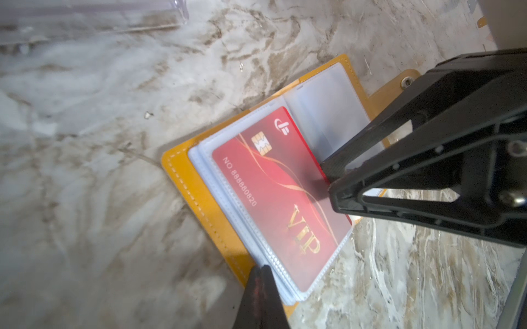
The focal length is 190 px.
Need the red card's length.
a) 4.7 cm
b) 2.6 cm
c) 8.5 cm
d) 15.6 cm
c)
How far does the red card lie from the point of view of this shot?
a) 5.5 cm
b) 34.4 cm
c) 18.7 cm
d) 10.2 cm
d)
